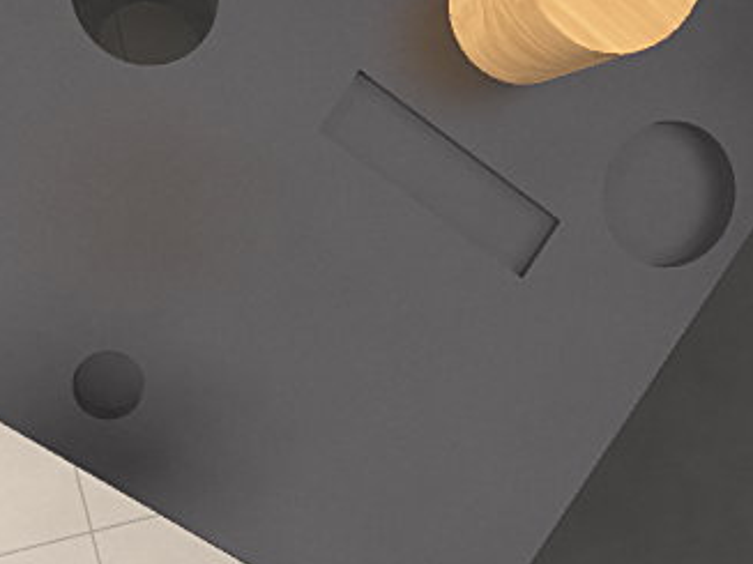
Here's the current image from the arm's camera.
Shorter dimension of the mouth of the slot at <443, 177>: 15 mm
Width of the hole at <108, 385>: 14 mm
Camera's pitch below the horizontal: 76 deg
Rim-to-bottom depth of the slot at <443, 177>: 3 mm
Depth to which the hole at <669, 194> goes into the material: 6 mm
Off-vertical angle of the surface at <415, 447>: 90 deg
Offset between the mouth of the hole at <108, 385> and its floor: 10 mm
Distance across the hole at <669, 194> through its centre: 32 mm
